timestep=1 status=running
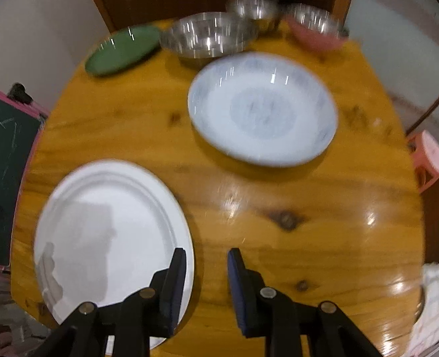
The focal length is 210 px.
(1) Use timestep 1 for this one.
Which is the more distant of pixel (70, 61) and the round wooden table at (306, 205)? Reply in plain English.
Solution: Of pixel (70, 61) and the round wooden table at (306, 205), the one sitting further away is pixel (70, 61).
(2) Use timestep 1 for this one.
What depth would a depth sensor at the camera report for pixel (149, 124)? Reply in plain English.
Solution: Judging by eye, pixel (149, 124) is 10.0 inches from the camera.
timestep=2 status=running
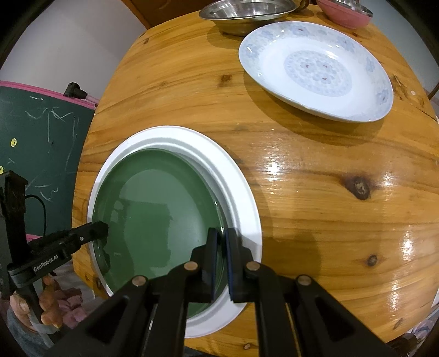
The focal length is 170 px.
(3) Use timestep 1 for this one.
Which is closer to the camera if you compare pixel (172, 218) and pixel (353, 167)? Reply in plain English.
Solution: In the comparison between pixel (172, 218) and pixel (353, 167), the closer to the camera is pixel (172, 218).
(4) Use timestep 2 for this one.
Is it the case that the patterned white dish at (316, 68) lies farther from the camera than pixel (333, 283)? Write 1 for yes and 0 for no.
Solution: 1
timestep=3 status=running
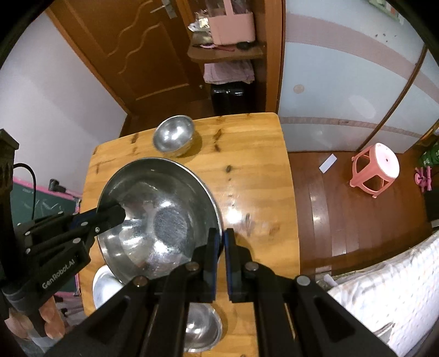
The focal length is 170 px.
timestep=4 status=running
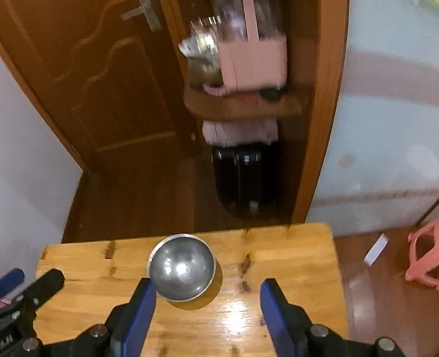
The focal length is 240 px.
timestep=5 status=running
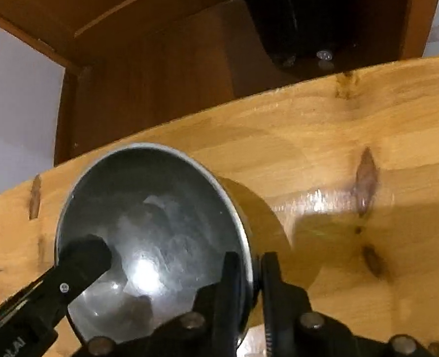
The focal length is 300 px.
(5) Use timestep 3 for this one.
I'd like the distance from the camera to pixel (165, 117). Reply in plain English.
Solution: The distance from the camera to pixel (165, 117) is 54.4 inches.
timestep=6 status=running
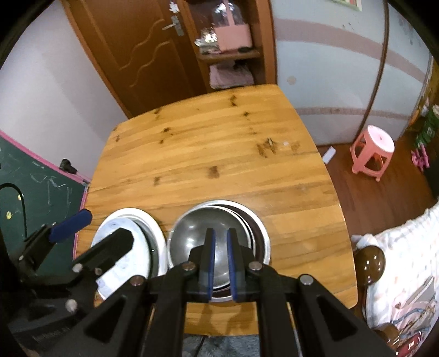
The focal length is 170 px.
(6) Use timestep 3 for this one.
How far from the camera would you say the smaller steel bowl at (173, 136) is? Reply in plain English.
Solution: The z-distance from the camera to the smaller steel bowl at (173, 136) is 15.8 inches.
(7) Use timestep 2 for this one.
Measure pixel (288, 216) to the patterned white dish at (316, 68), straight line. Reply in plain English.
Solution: The distance of pixel (288, 216) from the patterned white dish at (316, 68) is about 6.6 inches.
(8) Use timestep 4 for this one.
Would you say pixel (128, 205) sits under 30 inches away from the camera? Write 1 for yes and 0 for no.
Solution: 0
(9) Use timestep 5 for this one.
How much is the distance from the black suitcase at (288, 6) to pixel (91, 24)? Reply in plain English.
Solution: Measured point to point, the black suitcase at (288, 6) and pixel (91, 24) are 34.7 inches apart.
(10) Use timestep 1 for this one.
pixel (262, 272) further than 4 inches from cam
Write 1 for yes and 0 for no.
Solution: 1
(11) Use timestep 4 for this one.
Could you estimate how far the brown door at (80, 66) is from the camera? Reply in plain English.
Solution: The depth of the brown door at (80, 66) is 37.9 inches.
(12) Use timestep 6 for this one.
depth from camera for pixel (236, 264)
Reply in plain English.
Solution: Pixel (236, 264) is at a depth of 3.2 inches.
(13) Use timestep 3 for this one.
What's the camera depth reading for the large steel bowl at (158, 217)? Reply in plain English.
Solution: The camera sees the large steel bowl at (158, 217) at a depth of 6.1 inches.
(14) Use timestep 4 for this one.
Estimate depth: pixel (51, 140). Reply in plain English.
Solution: Relative to the camera, pixel (51, 140) sits at a depth of 47.5 inches.
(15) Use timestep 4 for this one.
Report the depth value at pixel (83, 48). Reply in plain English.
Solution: The photo places pixel (83, 48) at a depth of 35.2 inches.
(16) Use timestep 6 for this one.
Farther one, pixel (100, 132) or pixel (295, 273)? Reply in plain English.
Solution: Of pixel (100, 132) and pixel (295, 273), the one sitting further away is pixel (100, 132).
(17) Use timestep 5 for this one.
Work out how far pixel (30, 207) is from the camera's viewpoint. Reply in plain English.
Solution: The z-distance from the camera to pixel (30, 207) is 10.0 inches.
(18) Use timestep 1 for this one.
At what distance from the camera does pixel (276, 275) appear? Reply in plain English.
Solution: The range from the camera to pixel (276, 275) is 7.1 inches.
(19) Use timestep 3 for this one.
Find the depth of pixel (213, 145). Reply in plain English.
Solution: The camera sees pixel (213, 145) at a depth of 16.2 inches.
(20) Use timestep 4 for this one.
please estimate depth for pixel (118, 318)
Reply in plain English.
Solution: The depth of pixel (118, 318) is 3.0 inches.
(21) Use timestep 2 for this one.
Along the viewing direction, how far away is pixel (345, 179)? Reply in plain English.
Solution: The camera sees pixel (345, 179) at a depth of 4.6 inches.
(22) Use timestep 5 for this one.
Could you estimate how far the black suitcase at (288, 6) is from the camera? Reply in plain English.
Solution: The camera sees the black suitcase at (288, 6) at a depth of 23.9 inches.
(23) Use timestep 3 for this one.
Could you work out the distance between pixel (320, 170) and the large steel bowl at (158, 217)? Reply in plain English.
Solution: The Euclidean distance from pixel (320, 170) to the large steel bowl at (158, 217) measures 44.9 inches.
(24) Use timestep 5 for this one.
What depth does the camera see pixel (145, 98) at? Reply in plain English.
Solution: Pixel (145, 98) appears at a camera distance of 44.0 inches.
